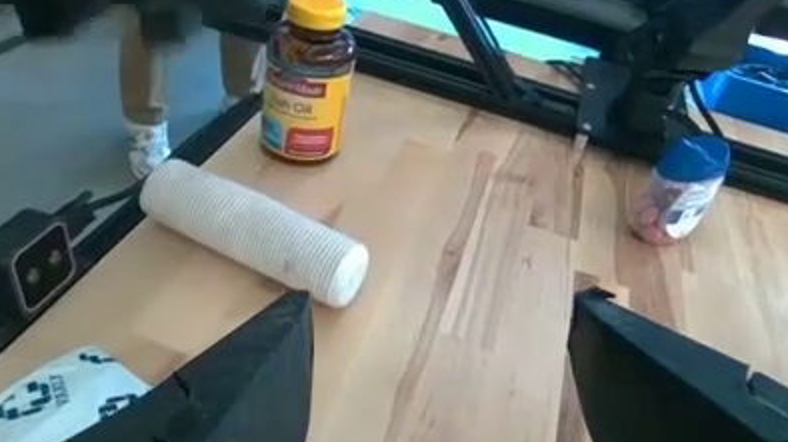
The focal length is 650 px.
**If you read the image row by row starting at the top edge, which of the yellow lid or the white roll comes up first?**
The yellow lid

**If I nudge the yellow lid horizontally to increase its separation from the gripper, does it move left or right?**
Left

**Would lifting the white roll straight up in the picture leave it on the right side of the image?**
No

**To look directly at the white roll, should a person facing the camera head-on turn left or right?**
Right

**When packing items in order from the camera's right side to its left side, would the gripper be packed after the yellow lid?**
No

